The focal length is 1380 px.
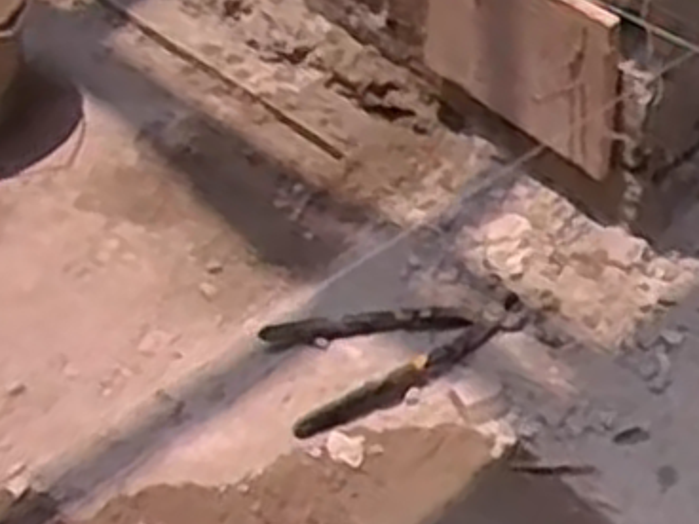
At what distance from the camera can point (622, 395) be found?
3.544 ft

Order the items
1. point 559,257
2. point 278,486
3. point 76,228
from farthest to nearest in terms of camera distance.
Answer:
point 76,228 > point 559,257 > point 278,486

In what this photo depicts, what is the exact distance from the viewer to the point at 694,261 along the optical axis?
117.7 centimetres

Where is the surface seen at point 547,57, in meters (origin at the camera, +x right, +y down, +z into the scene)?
(0.166, -0.171, 1.142)

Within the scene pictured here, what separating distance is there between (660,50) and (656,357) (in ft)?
0.80

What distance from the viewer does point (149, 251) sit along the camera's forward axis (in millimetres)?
1293

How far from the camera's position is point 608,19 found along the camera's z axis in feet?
3.50

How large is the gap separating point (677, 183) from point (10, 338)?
0.59 meters

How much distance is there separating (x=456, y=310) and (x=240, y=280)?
210 mm

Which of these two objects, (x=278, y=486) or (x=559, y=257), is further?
(x=559, y=257)

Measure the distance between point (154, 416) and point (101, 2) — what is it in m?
0.66

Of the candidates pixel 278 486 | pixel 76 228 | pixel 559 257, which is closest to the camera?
pixel 278 486

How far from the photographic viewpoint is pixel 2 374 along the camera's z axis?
117.6cm

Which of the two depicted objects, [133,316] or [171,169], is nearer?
[133,316]

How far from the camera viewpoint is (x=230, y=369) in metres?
1.14

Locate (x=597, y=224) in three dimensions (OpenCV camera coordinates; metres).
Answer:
(0.216, -0.032, 1.196)

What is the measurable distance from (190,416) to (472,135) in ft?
1.26

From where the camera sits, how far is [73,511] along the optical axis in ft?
3.44

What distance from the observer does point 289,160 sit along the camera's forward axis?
136.9 centimetres

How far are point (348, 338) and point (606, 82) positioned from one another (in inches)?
11.59

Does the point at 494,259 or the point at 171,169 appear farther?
the point at 171,169

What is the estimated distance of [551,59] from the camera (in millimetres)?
1136

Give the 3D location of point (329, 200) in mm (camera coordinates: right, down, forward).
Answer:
(-19, -59, 1305)
